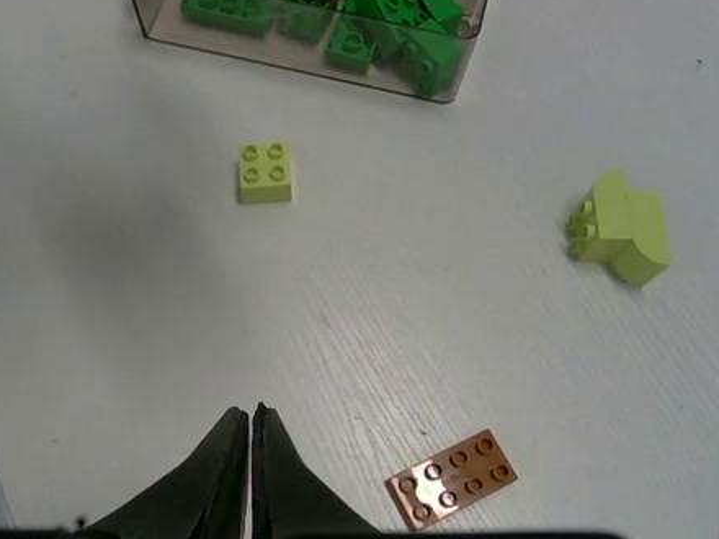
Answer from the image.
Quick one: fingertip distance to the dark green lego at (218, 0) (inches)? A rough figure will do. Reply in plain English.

roughly 14 inches

